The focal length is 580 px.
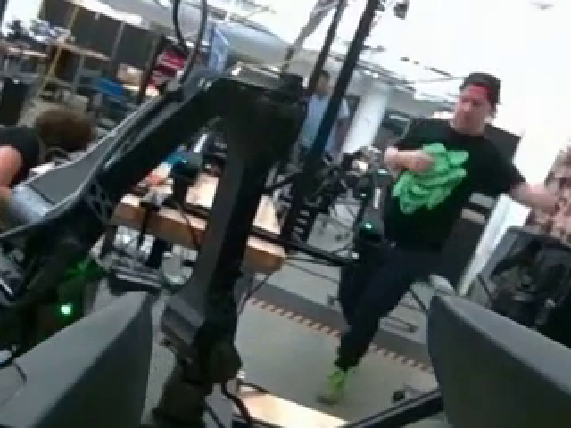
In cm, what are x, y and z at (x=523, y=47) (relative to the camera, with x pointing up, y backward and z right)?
(124.1, -443.4, 176.2)

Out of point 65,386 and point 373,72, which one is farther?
point 373,72

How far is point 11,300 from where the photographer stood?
1.414ft

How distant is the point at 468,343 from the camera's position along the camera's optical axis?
0.093m

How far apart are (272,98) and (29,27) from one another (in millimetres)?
5226

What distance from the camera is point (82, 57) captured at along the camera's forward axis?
16.657ft

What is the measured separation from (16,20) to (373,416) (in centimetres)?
533.2

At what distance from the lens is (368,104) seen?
15.652 ft

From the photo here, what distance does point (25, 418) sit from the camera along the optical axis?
0.060m

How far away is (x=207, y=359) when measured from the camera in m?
0.632

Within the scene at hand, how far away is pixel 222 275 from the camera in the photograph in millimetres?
618

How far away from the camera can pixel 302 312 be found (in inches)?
146.12

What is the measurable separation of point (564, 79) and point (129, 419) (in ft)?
15.632

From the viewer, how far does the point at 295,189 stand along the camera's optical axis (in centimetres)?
187.7

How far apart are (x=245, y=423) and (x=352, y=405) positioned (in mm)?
2186

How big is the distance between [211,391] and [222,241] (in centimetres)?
18.6

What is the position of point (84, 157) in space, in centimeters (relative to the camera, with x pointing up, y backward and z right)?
(4.8, -48.3, -17.2)

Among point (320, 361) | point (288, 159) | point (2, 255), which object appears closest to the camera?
point (2, 255)

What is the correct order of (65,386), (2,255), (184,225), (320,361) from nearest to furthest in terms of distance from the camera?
(65,386) < (2,255) < (184,225) < (320,361)

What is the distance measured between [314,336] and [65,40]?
11.501ft

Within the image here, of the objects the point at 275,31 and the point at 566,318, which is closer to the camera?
the point at 566,318

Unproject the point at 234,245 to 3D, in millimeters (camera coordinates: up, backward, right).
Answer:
(-33, -611, -55)

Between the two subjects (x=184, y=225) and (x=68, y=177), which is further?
(x=184, y=225)
